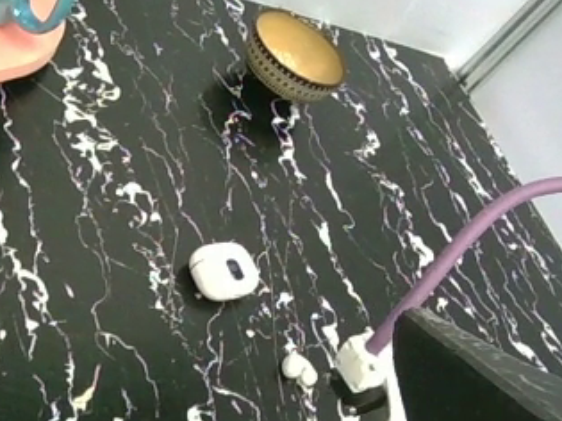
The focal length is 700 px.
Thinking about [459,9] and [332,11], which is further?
[459,9]

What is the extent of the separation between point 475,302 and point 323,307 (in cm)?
20.3

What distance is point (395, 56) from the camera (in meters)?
0.97

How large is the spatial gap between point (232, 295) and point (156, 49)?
0.952ft

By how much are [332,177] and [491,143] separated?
344 millimetres

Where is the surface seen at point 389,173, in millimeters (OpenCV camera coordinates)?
(117, -39, 776)

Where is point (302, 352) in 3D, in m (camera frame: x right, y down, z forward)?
(0.016, 0.111, 0.546)

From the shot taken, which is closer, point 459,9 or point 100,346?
point 100,346

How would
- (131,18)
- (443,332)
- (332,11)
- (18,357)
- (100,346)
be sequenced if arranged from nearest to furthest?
(443,332)
(18,357)
(100,346)
(131,18)
(332,11)

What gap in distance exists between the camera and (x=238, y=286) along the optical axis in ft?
1.71

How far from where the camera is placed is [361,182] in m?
0.74

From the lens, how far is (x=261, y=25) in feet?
2.32

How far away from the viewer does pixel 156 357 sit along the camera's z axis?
1.533ft

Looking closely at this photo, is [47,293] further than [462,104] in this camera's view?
No

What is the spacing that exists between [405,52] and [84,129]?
56.8 cm

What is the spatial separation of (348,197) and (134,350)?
12.43 inches

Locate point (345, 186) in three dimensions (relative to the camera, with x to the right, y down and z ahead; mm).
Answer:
(63, -24, 716)

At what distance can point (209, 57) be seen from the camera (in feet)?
2.37

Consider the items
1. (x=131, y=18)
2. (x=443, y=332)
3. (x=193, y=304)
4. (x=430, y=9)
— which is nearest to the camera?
(x=443, y=332)

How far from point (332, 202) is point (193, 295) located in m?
0.22

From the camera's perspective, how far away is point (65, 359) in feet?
1.40

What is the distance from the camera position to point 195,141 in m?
0.63

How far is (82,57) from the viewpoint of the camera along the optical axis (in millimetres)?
615
